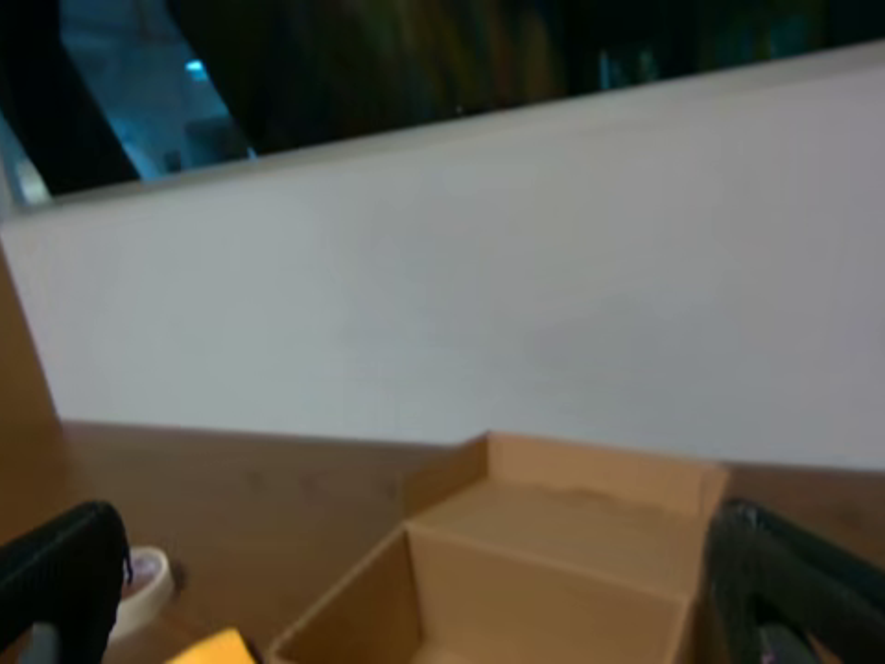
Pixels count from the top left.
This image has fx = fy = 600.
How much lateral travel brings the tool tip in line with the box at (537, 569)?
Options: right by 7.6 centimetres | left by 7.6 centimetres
right by 7.6 centimetres
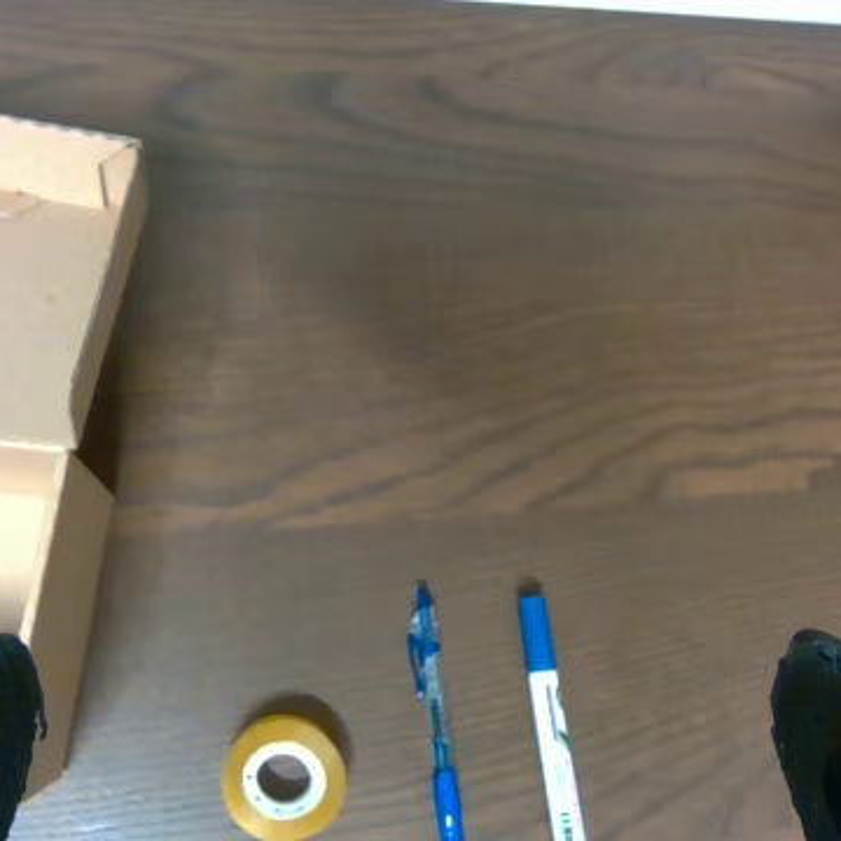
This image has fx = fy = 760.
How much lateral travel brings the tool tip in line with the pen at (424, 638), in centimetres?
right by 1.1 centimetres
